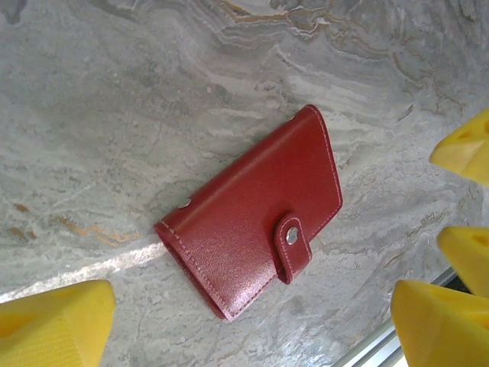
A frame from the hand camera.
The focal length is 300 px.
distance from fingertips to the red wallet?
Approximately 5.7 centimeters.
